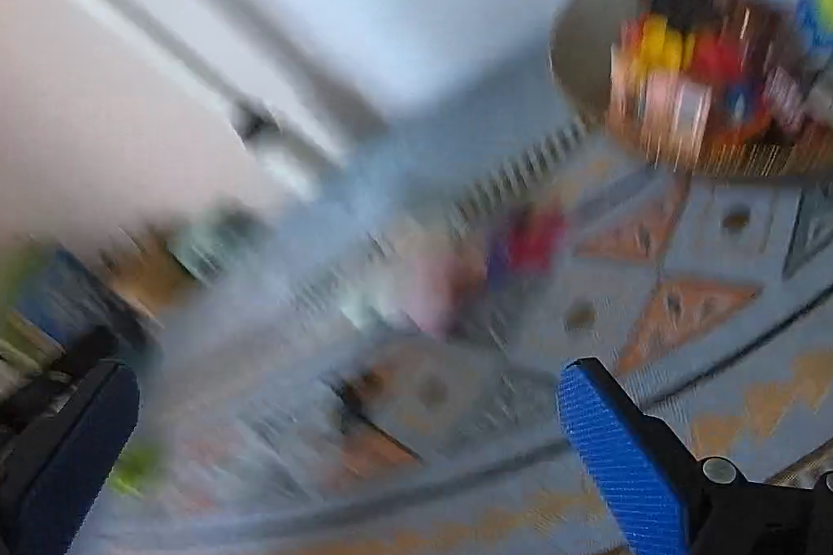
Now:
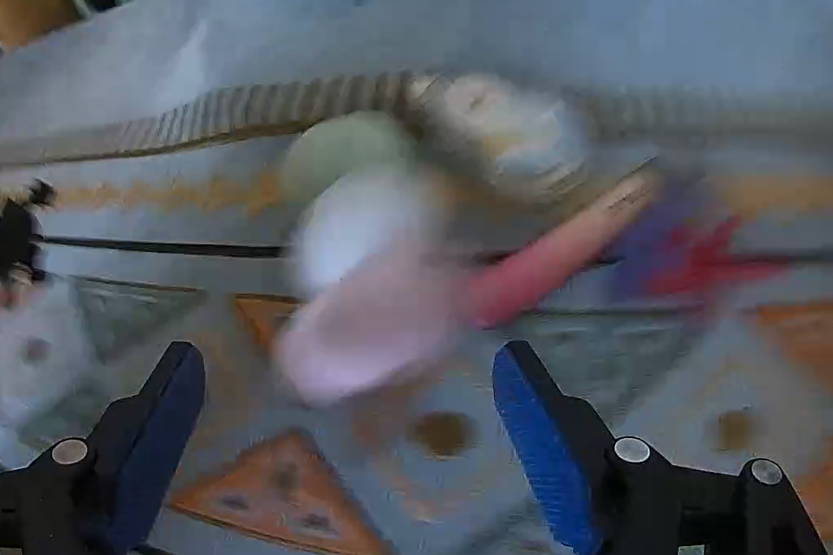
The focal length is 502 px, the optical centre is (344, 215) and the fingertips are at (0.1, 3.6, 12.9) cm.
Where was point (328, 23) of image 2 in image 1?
[342, 231]
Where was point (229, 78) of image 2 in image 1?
[304, 285]
